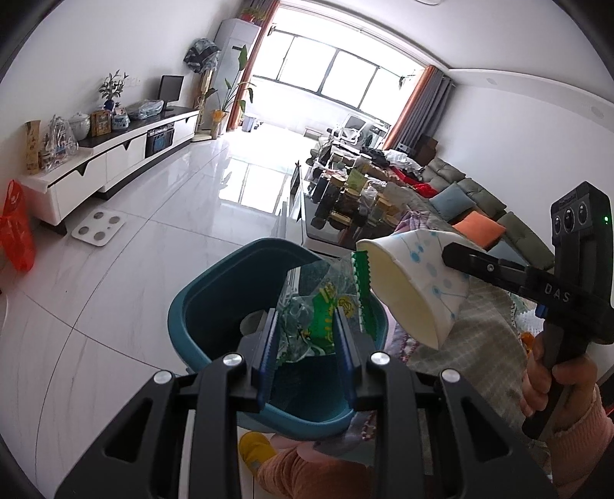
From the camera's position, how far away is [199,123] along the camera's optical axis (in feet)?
7.557

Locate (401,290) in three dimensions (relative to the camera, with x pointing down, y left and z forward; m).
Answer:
(0.022, -0.057, 0.137)

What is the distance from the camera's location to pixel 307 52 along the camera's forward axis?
10.616ft

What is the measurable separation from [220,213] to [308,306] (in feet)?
4.751

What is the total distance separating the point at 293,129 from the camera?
13.420ft

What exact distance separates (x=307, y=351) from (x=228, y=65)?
318.8cm

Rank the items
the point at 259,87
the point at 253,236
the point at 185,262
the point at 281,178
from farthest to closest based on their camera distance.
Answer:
the point at 259,87, the point at 281,178, the point at 253,236, the point at 185,262

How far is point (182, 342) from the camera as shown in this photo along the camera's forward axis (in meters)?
0.160

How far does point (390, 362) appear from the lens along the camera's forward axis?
0.241ft

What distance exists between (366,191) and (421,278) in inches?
43.61

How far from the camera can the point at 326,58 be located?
333.1 cm

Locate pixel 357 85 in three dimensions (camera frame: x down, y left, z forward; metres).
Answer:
(-3.318, -0.941, 3.684)

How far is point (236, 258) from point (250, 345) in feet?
0.586

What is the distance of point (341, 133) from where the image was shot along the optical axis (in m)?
3.507

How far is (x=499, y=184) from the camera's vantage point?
179.4cm

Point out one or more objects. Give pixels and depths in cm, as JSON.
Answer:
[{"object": "patterned table cloth", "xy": [484, 338], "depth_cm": 18.9}, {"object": "squashed paper cup", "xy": [411, 284], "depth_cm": 12.7}, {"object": "crinkled green snack wrapper", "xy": [326, 307], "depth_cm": 12.8}, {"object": "teal bin", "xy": [200, 307], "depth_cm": 21.6}]

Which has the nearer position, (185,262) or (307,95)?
(185,262)

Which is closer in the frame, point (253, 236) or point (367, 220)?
point (367, 220)
